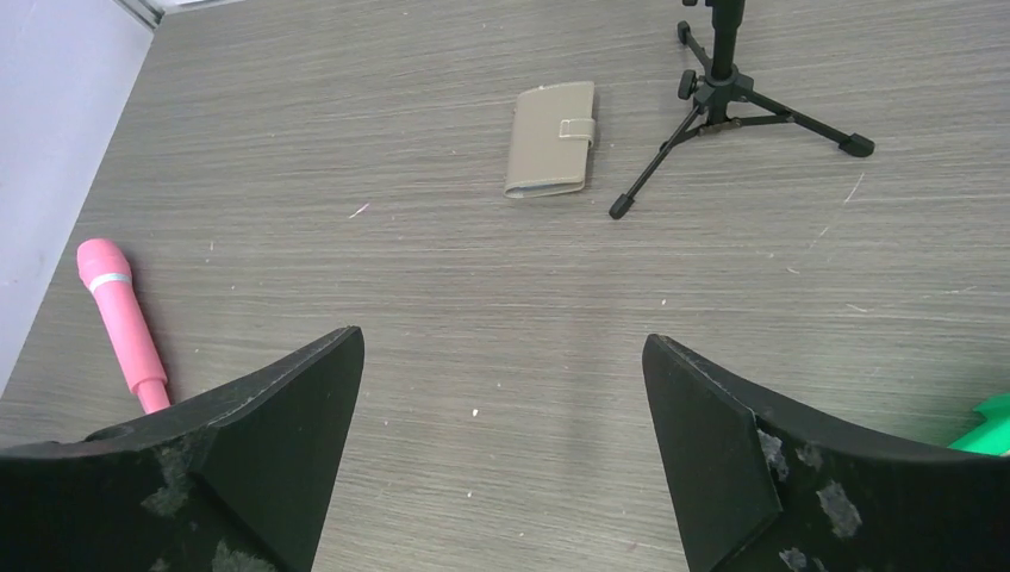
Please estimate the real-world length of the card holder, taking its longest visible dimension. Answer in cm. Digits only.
10.8
